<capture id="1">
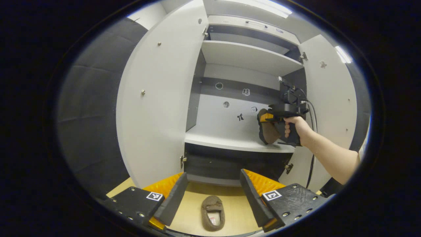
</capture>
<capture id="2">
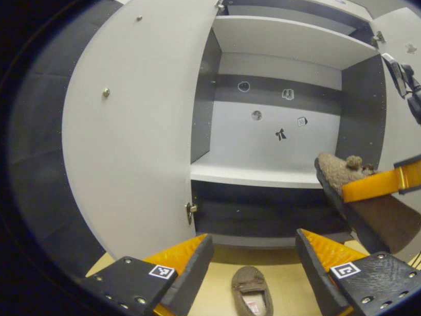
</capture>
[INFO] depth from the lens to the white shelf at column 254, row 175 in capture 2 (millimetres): 384
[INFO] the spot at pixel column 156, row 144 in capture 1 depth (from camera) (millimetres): 191
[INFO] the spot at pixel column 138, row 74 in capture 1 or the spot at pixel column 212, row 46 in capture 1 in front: spot at pixel column 138, row 74 in capture 1
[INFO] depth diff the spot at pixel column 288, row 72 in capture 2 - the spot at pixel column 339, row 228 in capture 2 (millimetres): 148
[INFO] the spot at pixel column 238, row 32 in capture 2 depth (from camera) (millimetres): 380
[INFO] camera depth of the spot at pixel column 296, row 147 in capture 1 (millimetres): 348
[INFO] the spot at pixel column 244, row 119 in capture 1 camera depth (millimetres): 622
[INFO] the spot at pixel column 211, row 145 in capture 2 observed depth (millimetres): 613
